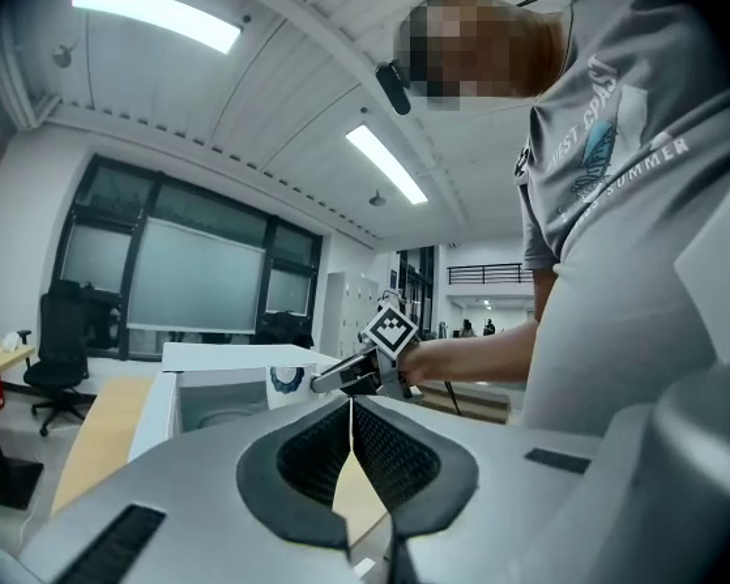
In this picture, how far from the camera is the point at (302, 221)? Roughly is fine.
The z-distance from the camera to the point at (302, 221) is 10 ft.
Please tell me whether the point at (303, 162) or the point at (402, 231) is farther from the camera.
Depth comparison of the point at (303, 162) and the point at (402, 231): the farther is the point at (402, 231).
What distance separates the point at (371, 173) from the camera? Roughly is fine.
The distance between the lens and the point at (371, 173) is 8 ft.
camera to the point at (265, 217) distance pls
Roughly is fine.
The camera depth at the point at (265, 217) is 9 ft.
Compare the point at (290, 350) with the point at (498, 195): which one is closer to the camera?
For the point at (290, 350) versus the point at (498, 195), closer to the camera is the point at (290, 350).
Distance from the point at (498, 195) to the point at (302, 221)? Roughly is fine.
distance from the point at (302, 221) to the point at (498, 195) is roughly 10 ft
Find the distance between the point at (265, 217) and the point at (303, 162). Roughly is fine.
Between the point at (265, 217) and the point at (303, 162), the distance is 4 ft.
